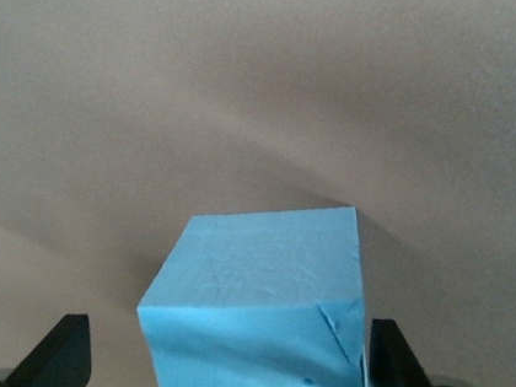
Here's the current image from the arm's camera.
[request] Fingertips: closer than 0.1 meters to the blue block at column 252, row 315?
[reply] yes
